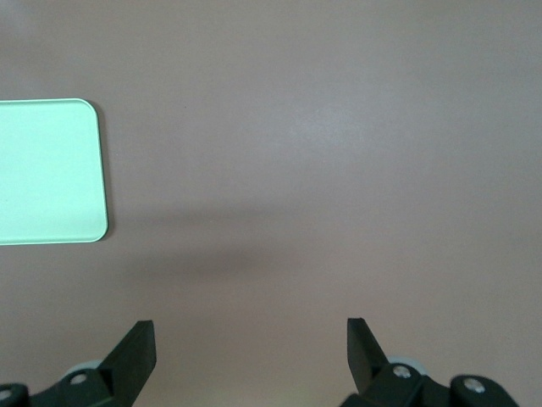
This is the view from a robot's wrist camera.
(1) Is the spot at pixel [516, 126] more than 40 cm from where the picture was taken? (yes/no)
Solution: Yes.
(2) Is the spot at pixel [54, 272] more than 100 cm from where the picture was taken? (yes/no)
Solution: No.
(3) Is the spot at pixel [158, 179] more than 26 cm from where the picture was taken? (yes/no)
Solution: Yes.
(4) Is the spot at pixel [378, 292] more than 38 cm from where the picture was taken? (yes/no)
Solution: Yes.
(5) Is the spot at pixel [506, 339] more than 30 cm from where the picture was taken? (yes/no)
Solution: Yes.
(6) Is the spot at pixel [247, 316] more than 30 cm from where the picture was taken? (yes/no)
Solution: Yes.
